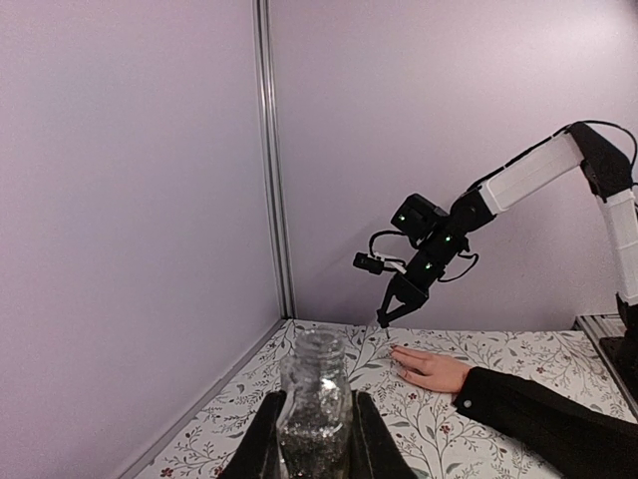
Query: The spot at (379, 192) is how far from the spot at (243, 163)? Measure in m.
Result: 0.298 m
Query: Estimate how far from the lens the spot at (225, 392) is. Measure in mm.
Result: 542 mm
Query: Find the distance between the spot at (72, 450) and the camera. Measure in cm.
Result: 28.8 cm
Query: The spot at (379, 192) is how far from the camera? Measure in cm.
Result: 73.2 cm
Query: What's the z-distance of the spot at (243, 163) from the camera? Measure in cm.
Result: 69.1 cm
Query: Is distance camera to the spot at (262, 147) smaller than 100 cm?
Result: yep
